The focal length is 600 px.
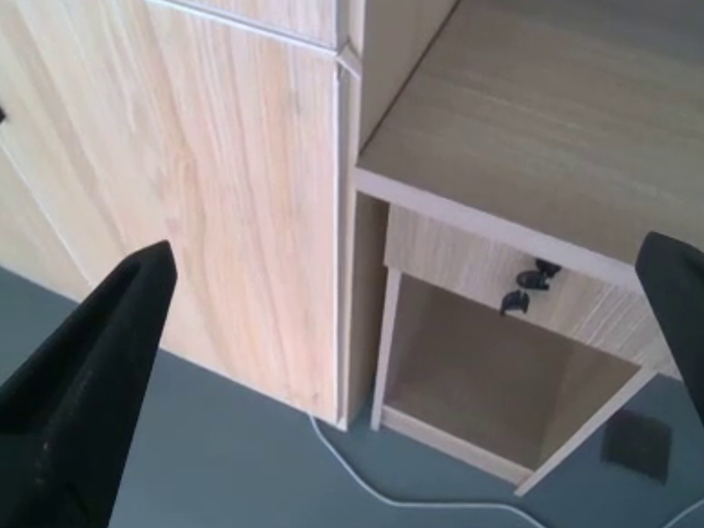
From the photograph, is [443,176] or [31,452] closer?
[31,452]

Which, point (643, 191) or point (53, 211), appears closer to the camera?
point (643, 191)

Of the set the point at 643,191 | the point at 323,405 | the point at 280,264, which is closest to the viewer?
the point at 643,191

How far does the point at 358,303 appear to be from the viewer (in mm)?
698

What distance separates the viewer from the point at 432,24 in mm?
561

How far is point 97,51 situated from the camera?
495mm

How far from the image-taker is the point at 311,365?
83.0 centimetres

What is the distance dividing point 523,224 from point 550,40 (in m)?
0.232

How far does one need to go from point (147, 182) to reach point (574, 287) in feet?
1.415

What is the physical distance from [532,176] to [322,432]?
2.355 ft

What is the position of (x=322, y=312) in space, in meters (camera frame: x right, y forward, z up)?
(-0.034, 0.690, -0.059)

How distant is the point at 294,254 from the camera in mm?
611

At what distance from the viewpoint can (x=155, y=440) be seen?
105.7 cm

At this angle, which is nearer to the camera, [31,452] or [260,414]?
[31,452]

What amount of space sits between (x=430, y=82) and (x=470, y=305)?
58.7 centimetres

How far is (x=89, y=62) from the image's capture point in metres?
0.510

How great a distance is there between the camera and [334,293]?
64.4cm

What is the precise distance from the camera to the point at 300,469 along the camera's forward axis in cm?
102.9

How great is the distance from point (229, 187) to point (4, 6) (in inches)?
9.28

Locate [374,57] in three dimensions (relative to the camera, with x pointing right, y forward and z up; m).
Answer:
(0.017, 0.438, 0.149)

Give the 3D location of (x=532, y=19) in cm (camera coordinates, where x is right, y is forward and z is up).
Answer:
(18.1, 60.2, 24.3)

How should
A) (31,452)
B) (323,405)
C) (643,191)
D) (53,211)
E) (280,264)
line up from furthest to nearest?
(323,405) > (53,211) > (280,264) > (643,191) > (31,452)

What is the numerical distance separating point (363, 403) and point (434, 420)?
0.182 metres
